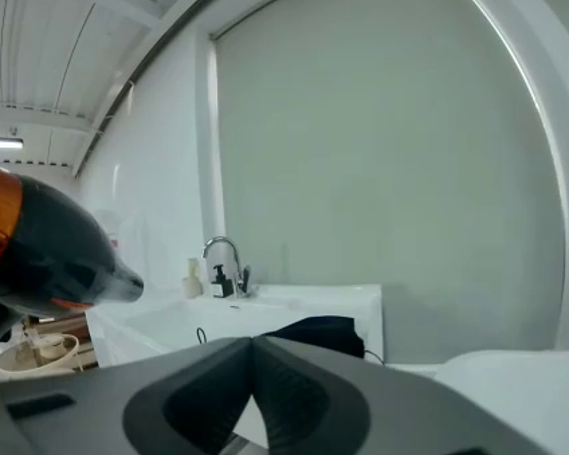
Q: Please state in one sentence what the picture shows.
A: The picture shows a white sink with a curved metal faucet, soap dispensers and a dark cloth-like item, seen from behind a gripper.
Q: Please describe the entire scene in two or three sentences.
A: A white basin with a curved metal faucet stands before a large pale grey-green panel, with dispensers beside the faucet and a dark, cloth-like item at its edge. A dark, rounded object with orange parts projects from the left, and parts of a grey and black gripper fill the foreground. White walls and a white ceiling with a light are visible on the left.
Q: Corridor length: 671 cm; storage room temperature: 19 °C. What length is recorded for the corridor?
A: 671 cm
Q: How much further away from here is the surface at (165, 73) than the point seen at (318, 332)?
A: Something like 86.4 cm.
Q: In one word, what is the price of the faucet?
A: Unknown
